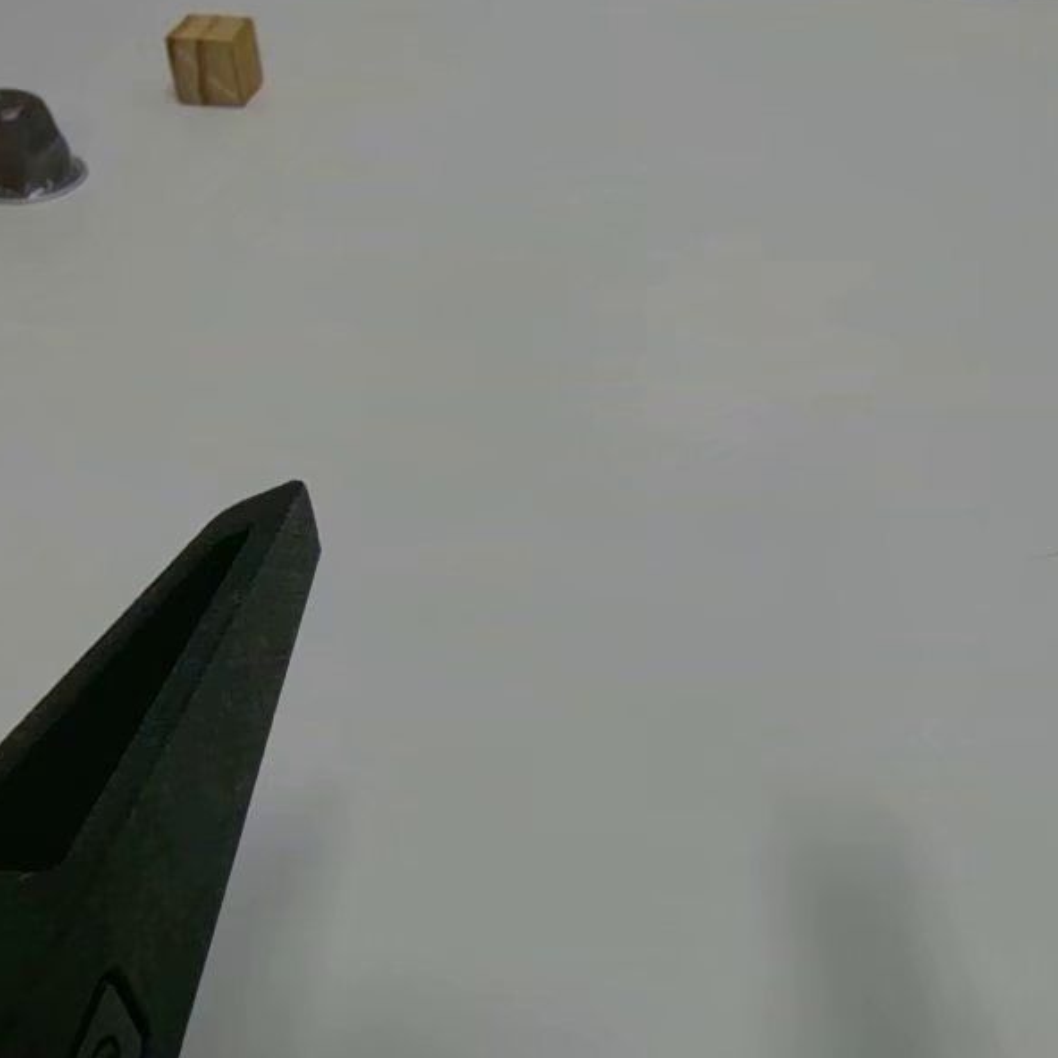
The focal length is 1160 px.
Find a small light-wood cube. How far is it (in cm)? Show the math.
Position in the image: (213, 40)
Endpoints: (170, 60), (260, 60)
Span in the image = 260 − 170 = 90 px
Real span ≈ 3.1 cm
Depth = focal length × real span ÷ span in the image = 1160 × 3.1 ÷ 90 = 40.0 cm
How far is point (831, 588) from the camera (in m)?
0.264
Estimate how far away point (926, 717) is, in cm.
23.8
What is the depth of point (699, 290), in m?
0.355
